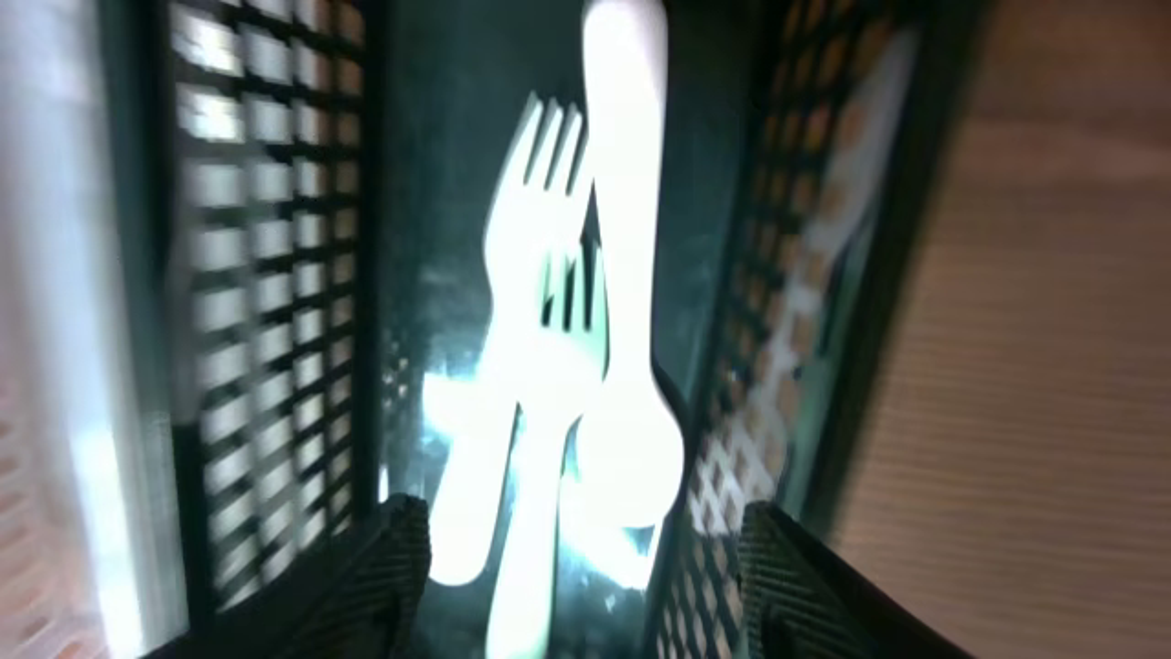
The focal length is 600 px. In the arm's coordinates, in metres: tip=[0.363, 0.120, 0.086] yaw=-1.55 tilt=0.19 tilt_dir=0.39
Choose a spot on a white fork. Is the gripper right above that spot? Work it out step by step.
White fork: at (538, 211)
Spot straight below the gripper: (601, 368)
Gap right in the image ≈ -0.019 m
Gap up in the image ≈ 0.047 m
Image right, in the arm's axes = (cos(yaw), sin(yaw)) = (cos(-1.55), sin(-1.55)) = (0.021, -1.000)
Image up, in the arm's axes = (-sin(yaw), cos(yaw)) = (1.000, 0.021)
Move = gap right × image right + gap up × image up = -0.019 × (0.021, -1.000) + 0.047 × (1.000, 0.021) = (0.047, 0.020) m
Goal = tip + move = (0.363, 0.120) + (0.047, 0.020) = (0.410, 0.140) m
Distance to move = √(0.047² + 0.020²) = 0.051 m
Lined up (within 0.02 m)? 0.051 ≥ 0.02, so no
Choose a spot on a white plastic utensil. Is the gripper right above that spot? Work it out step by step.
White plastic utensil: at (628, 431)
Spot straight below the gripper: (601, 368)
Gap right in the image ≈ 0.009 m
Gap up in the image ≈ -0.020 m
Image right, in the arm's axes = (cos(yaw), sin(yaw)) = (cos(-1.55), sin(-1.55)) = (0.021, -1.000)
Image up, in the arm's axes = (-sin(yaw), cos(yaw)) = (1.000, 0.021)
Move = gap right × image right + gap up × image up = 0.009 × (0.021, -1.000) + (-0.020) × (1.000, 0.021) = (-0.020, -0.009) m
Goal = tip + move = (0.363, 0.120) + (-0.020, -0.009) = (0.343, 0.111) m
Distance to move = √((-0.020)² + (-0.009)²) = 0.022 m
Lined up (within 0.02 m)? 0.022 ≥ 0.02, so no
